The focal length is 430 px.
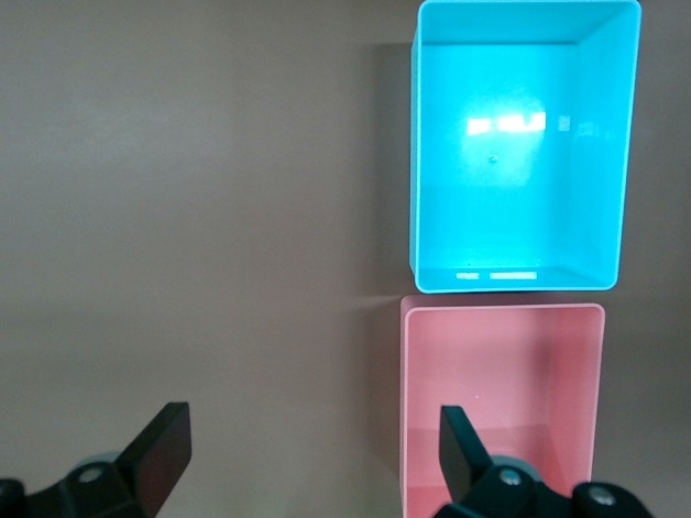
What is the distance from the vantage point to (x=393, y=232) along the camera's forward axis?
58.4cm

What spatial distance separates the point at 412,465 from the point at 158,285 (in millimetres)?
453

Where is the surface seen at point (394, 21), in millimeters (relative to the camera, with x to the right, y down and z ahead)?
(63, -306, 545)

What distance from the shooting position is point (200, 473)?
630mm

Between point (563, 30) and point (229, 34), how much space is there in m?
0.417

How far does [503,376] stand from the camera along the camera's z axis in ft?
2.014

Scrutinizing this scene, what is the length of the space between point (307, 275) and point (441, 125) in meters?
0.271

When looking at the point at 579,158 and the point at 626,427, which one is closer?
the point at 579,158

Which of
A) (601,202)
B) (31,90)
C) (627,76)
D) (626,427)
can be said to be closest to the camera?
(627,76)

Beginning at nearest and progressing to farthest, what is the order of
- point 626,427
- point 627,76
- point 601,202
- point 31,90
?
point 627,76
point 601,202
point 31,90
point 626,427

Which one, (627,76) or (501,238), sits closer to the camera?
(627,76)

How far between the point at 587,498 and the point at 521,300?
458mm

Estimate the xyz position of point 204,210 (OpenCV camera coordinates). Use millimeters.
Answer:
(-191, -65, 576)

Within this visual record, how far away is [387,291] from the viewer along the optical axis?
0.595 m

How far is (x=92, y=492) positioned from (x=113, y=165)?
559 millimetres

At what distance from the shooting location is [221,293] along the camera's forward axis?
23.31 inches

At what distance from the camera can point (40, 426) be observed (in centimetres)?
61.7

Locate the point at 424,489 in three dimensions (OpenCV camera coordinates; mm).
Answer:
(119, 349, 637)

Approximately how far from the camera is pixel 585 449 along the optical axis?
0.550 m

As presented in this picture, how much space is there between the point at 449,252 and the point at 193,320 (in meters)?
0.371

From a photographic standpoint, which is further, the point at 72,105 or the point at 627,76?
the point at 72,105

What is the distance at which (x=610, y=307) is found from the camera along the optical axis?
1.963 ft

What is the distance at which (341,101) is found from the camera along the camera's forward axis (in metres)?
0.558
